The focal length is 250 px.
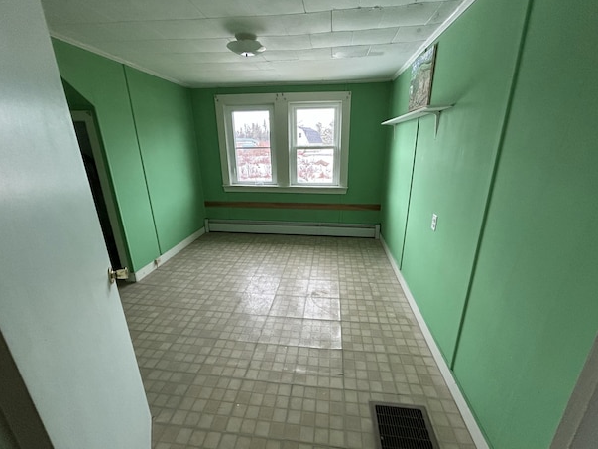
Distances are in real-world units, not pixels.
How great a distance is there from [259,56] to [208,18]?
882 millimetres

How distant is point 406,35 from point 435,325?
7.47 feet

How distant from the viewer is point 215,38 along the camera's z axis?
206cm

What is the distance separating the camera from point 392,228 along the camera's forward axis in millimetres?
3343

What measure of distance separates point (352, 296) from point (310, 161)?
2323mm

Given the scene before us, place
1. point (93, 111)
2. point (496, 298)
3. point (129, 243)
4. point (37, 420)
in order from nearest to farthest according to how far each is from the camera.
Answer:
point (37, 420) < point (496, 298) < point (93, 111) < point (129, 243)

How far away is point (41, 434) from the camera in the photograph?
23.8 inches

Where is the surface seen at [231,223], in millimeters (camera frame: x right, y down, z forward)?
(-1183, -21, 4458)

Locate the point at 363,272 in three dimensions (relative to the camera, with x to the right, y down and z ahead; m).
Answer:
(0.79, 0.59, 3.10)

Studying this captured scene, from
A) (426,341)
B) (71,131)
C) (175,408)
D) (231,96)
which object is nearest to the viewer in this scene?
(71,131)

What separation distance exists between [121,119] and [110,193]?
0.78 metres

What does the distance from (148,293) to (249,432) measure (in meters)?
1.90

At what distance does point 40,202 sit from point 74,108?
7.95ft

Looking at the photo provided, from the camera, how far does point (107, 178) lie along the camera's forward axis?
2559mm

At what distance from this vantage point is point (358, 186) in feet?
13.2

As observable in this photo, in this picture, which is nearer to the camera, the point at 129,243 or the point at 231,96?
the point at 129,243

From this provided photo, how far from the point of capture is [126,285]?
9.34 feet

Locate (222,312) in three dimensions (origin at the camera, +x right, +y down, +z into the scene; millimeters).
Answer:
(-715, 824, 2371)

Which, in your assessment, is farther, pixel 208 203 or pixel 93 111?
pixel 208 203

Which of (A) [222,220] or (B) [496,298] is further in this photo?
(A) [222,220]

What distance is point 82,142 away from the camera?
2848 millimetres

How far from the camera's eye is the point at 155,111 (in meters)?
3.16

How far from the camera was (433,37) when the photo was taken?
2055 mm
